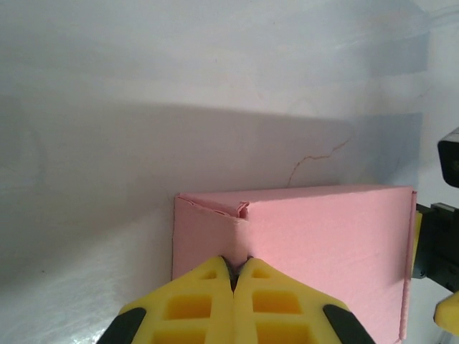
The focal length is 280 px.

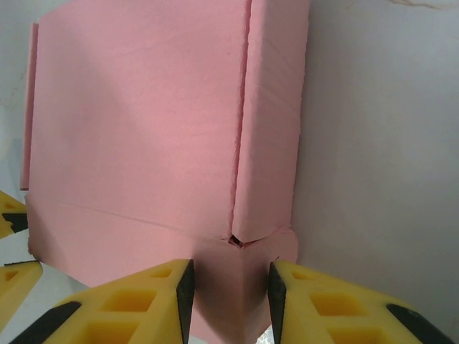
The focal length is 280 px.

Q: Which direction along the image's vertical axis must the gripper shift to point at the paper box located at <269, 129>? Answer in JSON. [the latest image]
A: {"answer": "up"}
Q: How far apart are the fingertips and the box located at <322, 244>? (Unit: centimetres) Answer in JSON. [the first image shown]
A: {"answer_cm": 4.7}
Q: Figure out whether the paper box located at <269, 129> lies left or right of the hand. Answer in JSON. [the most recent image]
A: {"answer": "right"}
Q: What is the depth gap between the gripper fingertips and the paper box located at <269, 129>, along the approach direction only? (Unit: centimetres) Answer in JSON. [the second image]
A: {"answer_cm": 2.0}
